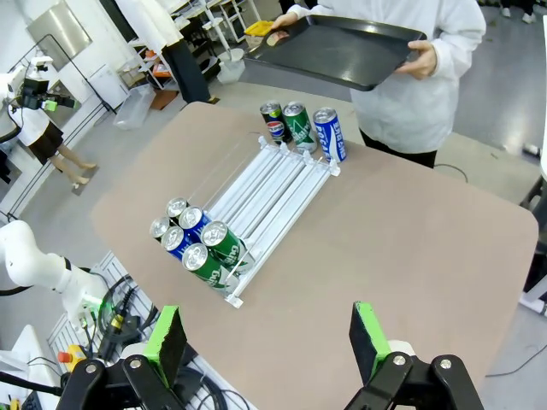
Could you work out the distance between the spot at pixel (163, 75) and the spot at pixel (144, 254) in cm? Reply in plain English.
Around 290.7 centimeters.
What's the distance from my viewpoint to the spot at pixel (144, 254) in cm? Reply in plain English.
Close to 77.4 centimeters.
The spot at pixel (163, 75) is how far from the camera in cm? Reply in plain English.
The camera is 303.2 centimeters from the spot at pixel (163, 75).
